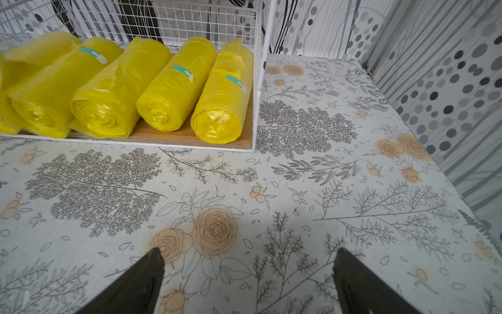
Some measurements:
Where do I need to move, side to side and up and down, to be pointing at the yellow rolls?
Left by 8.4 centimeters, then up by 7.1 centimeters.
How far is the yellow rolls beyond where the jaws currently end, along the gripper axis?
Roughly 13.2 centimeters.
